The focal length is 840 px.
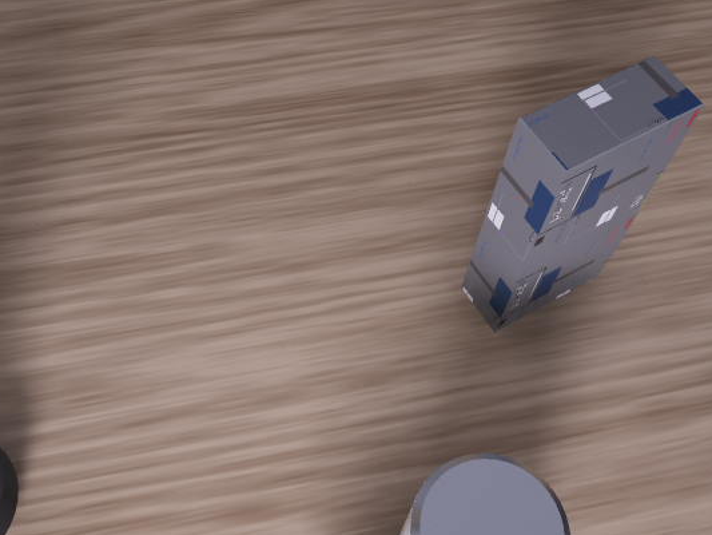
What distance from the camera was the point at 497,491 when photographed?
15.46 inches

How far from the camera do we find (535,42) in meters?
0.697

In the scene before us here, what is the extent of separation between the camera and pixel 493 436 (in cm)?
52.2

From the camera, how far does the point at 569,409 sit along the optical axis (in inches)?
21.02

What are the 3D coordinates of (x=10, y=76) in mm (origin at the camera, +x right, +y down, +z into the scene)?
(-266, -146, 647)

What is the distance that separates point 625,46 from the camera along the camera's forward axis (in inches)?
27.57

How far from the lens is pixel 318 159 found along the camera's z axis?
623mm

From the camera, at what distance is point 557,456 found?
518 mm

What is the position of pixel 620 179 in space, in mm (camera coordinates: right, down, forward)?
(142, -47, 457)

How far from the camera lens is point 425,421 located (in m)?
0.524

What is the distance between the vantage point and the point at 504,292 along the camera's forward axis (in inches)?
20.48

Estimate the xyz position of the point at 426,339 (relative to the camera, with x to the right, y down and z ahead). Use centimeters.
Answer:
(4.6, 4.7, 55.3)
